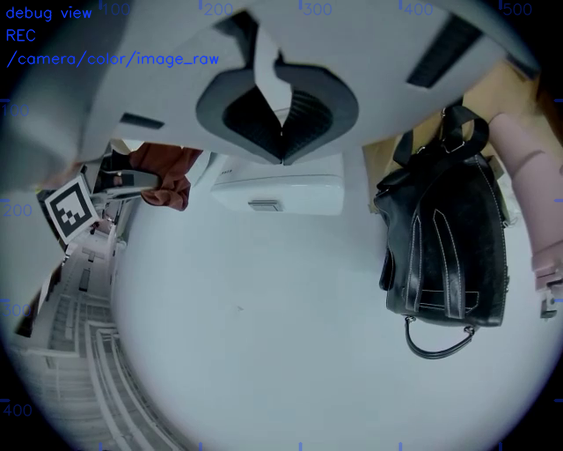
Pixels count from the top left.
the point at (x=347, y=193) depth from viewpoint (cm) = 43
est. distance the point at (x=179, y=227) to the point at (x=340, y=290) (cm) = 91
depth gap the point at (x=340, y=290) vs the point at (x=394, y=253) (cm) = 10
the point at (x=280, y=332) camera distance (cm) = 35
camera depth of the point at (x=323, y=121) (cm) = 6
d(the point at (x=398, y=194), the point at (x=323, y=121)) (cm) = 28
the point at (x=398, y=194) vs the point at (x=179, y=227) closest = point at (x=398, y=194)
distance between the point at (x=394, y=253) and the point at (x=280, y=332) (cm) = 39
